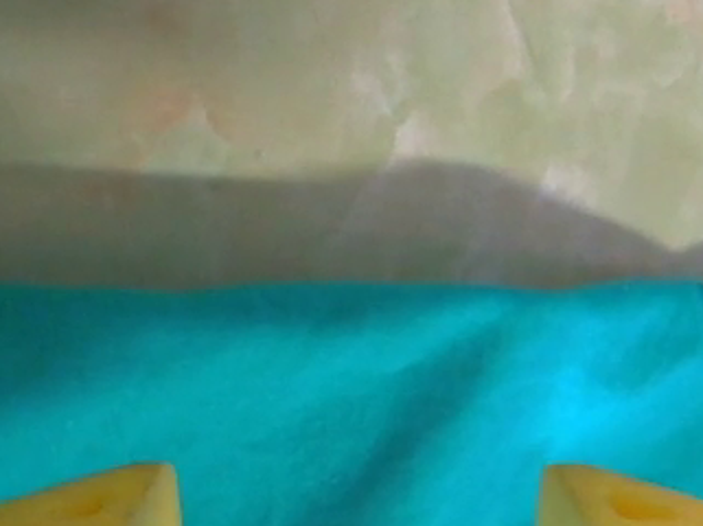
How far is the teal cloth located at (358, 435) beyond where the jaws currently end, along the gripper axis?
3.1cm

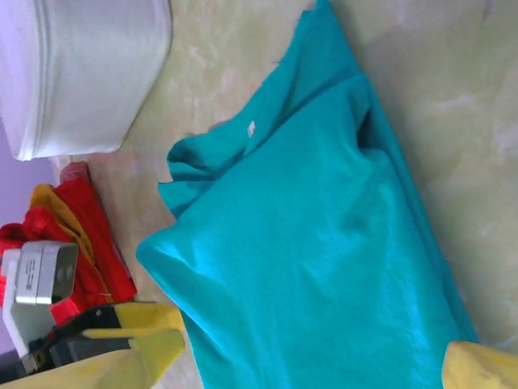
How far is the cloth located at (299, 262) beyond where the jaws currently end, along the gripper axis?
9.0cm

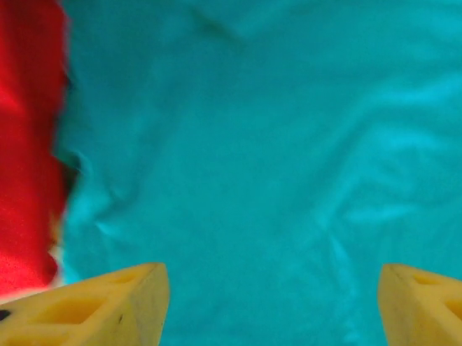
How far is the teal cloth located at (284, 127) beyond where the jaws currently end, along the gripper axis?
15.0cm

